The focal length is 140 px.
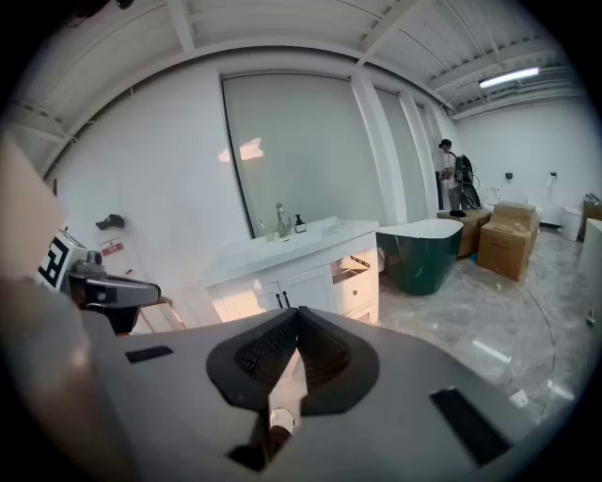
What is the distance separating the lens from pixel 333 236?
2.369 feet

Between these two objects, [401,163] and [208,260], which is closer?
[208,260]

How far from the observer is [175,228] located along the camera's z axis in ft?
2.84

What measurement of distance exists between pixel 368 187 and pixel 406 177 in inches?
31.65

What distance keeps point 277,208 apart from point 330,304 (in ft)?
2.44

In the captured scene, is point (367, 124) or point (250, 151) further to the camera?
point (367, 124)

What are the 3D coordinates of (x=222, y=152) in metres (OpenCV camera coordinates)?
(-0.610, -0.668, 0.909)

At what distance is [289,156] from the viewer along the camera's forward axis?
1.22 meters

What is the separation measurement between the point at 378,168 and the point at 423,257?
1.19m

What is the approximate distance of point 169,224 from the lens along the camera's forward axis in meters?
0.85

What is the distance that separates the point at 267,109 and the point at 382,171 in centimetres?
144.1

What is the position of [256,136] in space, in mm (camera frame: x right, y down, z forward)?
(-417, -936, 1108)

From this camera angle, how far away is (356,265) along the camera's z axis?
965 mm

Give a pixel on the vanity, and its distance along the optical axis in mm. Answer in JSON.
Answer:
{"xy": [302, 260], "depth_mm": 703}

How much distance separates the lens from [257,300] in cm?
66.1

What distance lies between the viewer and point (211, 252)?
97.7 centimetres

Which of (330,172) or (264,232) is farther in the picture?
(330,172)

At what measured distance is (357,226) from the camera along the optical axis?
0.81 meters
